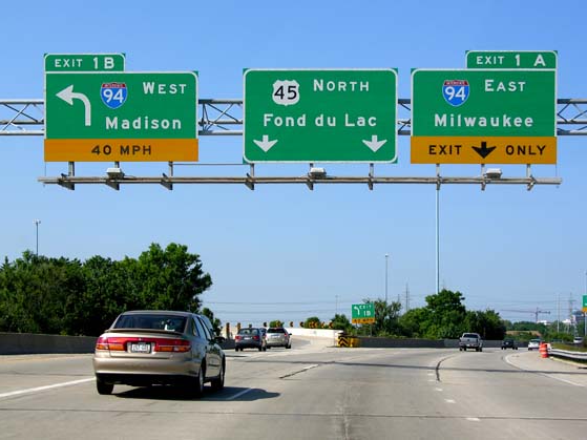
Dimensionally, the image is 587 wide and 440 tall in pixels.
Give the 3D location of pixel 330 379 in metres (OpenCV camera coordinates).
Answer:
(1.00, 4.34, 24.81)

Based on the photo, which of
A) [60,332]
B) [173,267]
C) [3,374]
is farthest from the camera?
[173,267]

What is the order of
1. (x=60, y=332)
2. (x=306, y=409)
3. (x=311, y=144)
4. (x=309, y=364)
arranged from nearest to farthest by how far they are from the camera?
(x=306, y=409) → (x=311, y=144) → (x=309, y=364) → (x=60, y=332)

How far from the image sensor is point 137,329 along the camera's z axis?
53.4 feet

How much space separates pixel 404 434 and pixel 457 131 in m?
15.8

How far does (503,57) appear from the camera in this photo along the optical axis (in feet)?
91.1

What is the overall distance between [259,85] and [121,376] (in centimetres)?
1413

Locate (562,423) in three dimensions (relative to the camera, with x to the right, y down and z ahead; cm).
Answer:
(442, 335, 1496)

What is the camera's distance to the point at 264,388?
67.9 ft

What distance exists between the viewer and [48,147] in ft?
94.5

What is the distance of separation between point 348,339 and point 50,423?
59.5 meters

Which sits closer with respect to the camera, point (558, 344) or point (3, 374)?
point (3, 374)

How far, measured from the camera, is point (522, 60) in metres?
27.7

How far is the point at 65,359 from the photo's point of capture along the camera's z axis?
3098cm

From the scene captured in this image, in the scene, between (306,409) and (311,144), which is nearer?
(306,409)

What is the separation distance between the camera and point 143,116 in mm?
28081

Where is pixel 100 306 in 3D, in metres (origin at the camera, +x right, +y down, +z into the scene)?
(-14.47, 6.45, 68.31)

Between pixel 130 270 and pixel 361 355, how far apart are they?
3641 cm

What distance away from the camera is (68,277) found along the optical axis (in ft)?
218

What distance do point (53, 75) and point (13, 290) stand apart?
39263mm

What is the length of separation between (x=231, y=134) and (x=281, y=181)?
7.01 ft

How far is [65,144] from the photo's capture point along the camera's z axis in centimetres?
2864

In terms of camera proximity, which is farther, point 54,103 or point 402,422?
point 54,103
